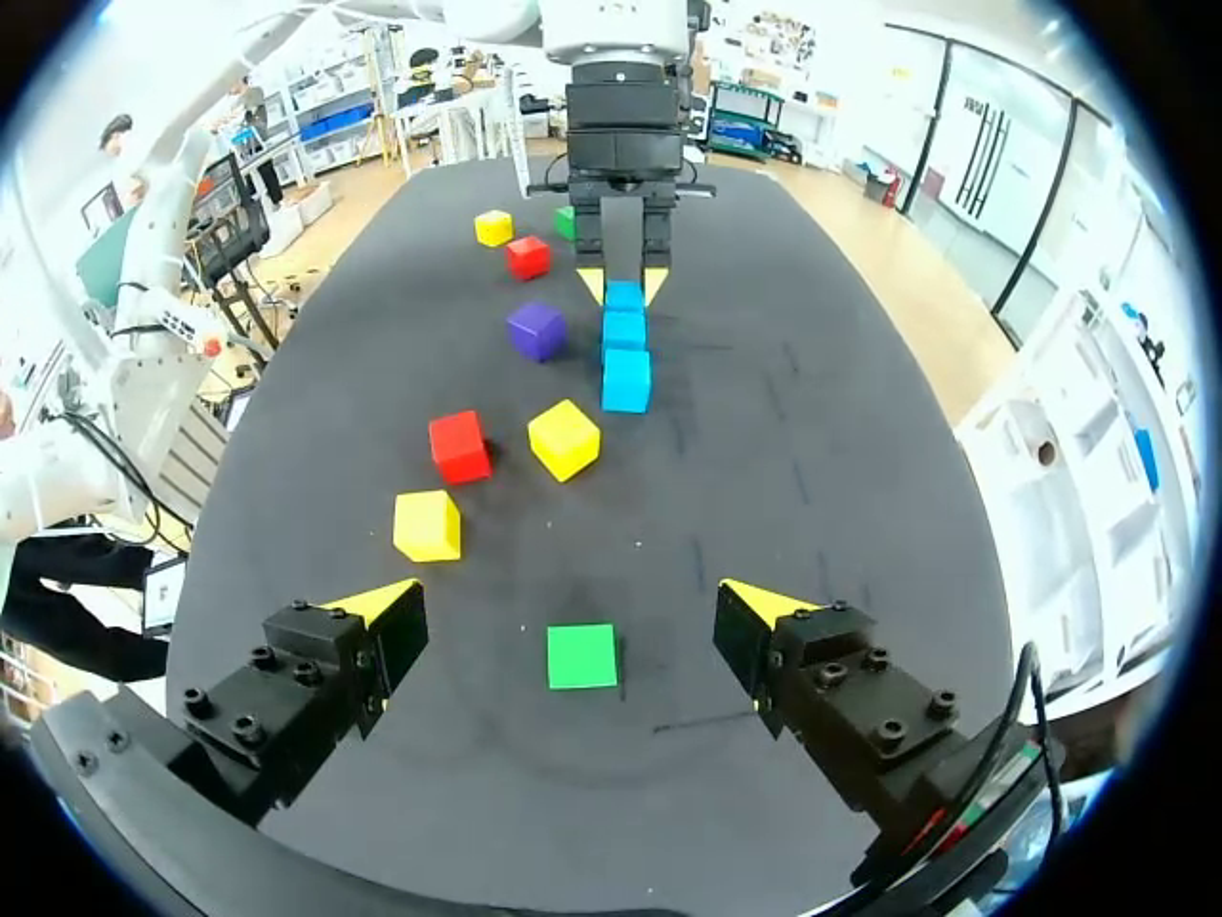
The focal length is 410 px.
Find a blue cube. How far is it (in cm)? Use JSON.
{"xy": [625, 367], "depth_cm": 25.8}
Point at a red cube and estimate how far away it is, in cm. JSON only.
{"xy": [455, 438], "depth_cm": 22.7}
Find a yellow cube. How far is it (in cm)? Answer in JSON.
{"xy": [566, 440], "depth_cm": 22.7}
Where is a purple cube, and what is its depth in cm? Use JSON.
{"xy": [537, 325], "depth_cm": 28.1}
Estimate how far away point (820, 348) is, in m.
0.319
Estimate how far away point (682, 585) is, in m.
0.211
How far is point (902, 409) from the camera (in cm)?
28.2
